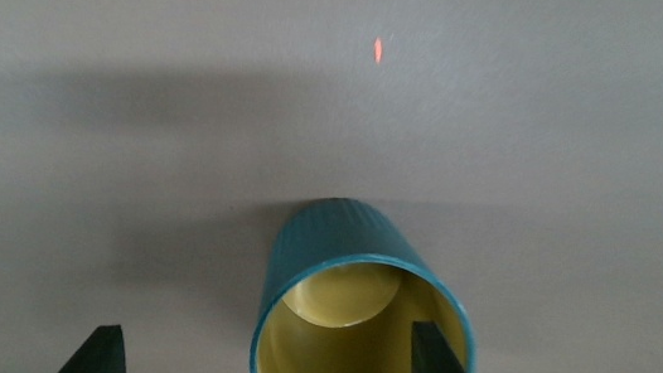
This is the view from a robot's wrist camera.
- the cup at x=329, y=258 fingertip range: 0.03 m
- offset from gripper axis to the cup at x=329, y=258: 0.02 m to the right; 0.02 m up
